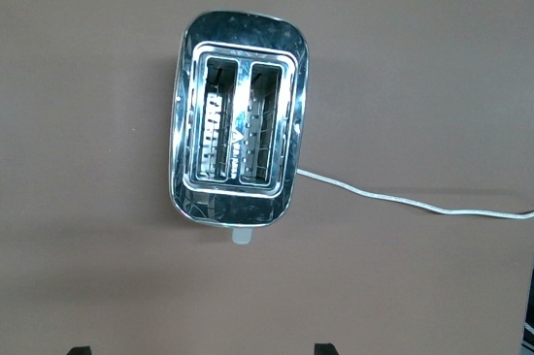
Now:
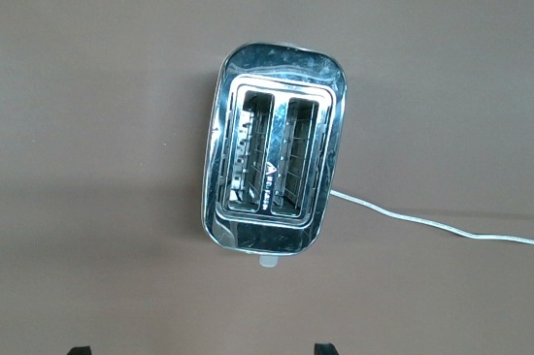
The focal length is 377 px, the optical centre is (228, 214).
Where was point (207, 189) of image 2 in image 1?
[173, 160]
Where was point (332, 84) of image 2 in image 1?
[294, 50]
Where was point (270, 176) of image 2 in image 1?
[237, 143]
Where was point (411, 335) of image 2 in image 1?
[393, 316]
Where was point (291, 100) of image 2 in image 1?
[255, 68]
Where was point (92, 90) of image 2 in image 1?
[57, 77]
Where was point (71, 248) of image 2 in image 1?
[40, 241]
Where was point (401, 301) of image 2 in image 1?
[380, 281]
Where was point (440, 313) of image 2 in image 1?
[420, 293]
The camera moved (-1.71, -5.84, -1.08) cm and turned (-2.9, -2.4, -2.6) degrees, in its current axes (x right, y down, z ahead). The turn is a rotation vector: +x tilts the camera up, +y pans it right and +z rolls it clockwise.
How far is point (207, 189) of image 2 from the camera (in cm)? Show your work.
Match in image 1: (173, 160)
Lens distortion: small
Corrected for the turn = (173, 160) rotated by (2.9, 2.4, 2.6) degrees = (192, 139)
Parallax in y = 139 - 189 = -50 px
Pixels from centre = 139 - 214 = -75 px
Depth = (focal length × move down - pixels from centre × move ahead) / parallax = (377 × (-5.84) - (-75) × (-1.08)) / (-50) = (-2201.68 - 81) / (-50) = -2282.68 / (-50) = 45.7 cm
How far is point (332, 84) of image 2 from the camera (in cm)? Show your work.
Match in image 1: (294, 50)
Lens distortion: small
Corrected for the turn = (294, 50) rotated by (2.9, 2.4, 2.6) degrees = (320, 29)
Parallax in y = 29 - 84 = -55 px
Pixels from centre = 29 - 214 = -185 px
Depth = (focal length × move down - pixels from centre × move ahead) / parallax = (377 × (-5.84) - (-185) × (-1.08)) / (-55) = (-2201.68 - 199.8) / (-55) = -2401.48 / (-55) = 43.7 cm
